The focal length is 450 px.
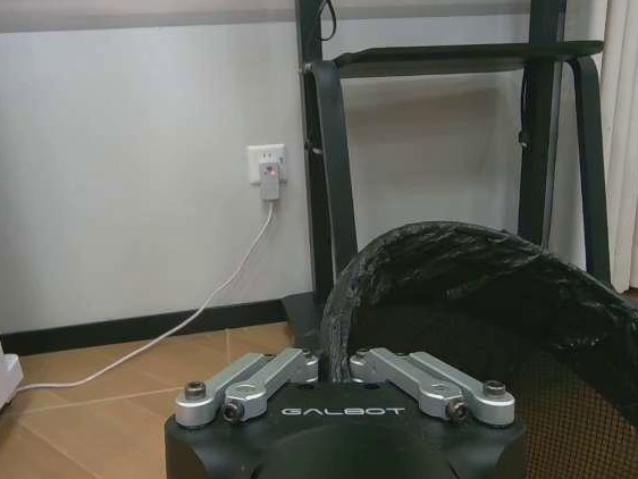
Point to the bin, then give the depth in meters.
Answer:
[475,338], 0.300 meters

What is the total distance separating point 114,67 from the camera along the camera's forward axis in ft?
2.93

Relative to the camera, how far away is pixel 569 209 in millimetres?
1074

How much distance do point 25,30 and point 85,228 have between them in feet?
1.32

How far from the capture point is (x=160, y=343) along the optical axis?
3.340 ft

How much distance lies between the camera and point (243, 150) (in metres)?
0.99

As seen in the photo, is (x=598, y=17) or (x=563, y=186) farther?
(x=563, y=186)

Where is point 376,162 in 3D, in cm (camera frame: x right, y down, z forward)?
(13.4, -18.0, 105.8)

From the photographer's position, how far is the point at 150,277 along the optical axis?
3.331ft

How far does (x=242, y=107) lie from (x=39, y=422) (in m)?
0.72

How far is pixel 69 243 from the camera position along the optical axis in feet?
3.15

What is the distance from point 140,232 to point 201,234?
134mm

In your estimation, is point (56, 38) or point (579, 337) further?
point (56, 38)

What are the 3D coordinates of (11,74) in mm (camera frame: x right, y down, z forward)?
(-606, -326, 858)

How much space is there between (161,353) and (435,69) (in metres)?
0.83

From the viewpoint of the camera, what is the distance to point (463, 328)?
0.987 feet

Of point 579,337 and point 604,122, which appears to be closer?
point 579,337

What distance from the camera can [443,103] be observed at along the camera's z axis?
105.7cm
